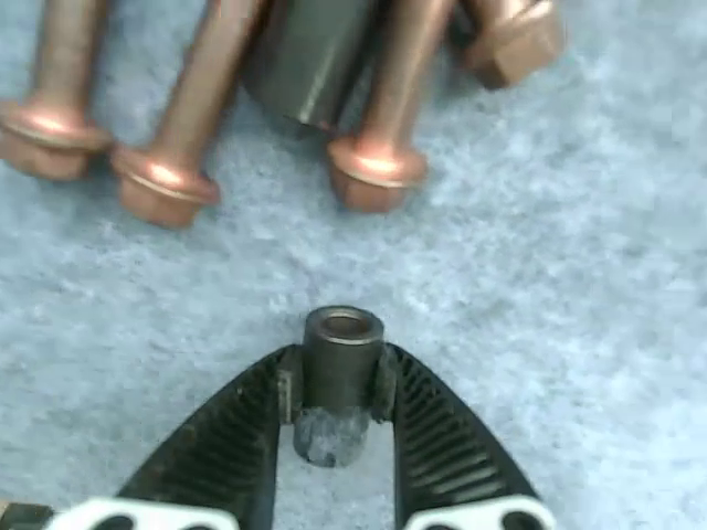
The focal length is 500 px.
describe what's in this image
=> A gripper with black ribbed fingers holds a small dark hollow cylinder, with several copper-coloured flanged bolts and a larger dark cylinder lying near the top.
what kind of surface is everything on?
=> A mottled blue-grey surface.
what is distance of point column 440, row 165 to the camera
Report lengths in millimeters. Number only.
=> 104
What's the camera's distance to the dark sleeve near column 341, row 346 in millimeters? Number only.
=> 107
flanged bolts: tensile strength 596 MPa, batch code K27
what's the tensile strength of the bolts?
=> 596 MPa
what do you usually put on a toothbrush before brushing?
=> Toothpaste
